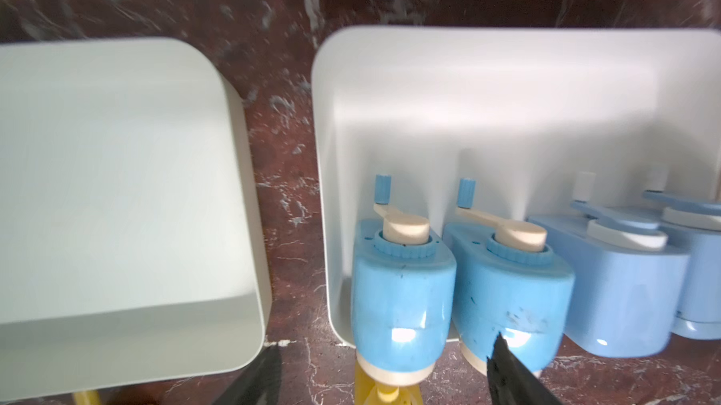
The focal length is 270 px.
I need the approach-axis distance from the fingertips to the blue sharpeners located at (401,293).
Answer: Around 3.3 cm to go.
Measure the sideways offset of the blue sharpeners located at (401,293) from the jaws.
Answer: Looks like 0.8 cm to the right.
